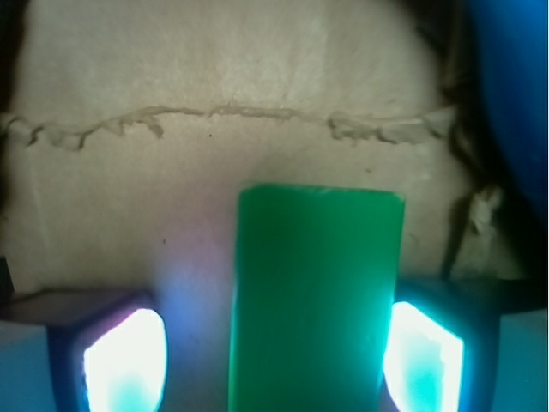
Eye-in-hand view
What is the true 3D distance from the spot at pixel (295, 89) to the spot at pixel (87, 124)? 5.5 cm
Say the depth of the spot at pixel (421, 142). 7.3 cm
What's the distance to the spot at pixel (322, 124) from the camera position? 7.3 cm
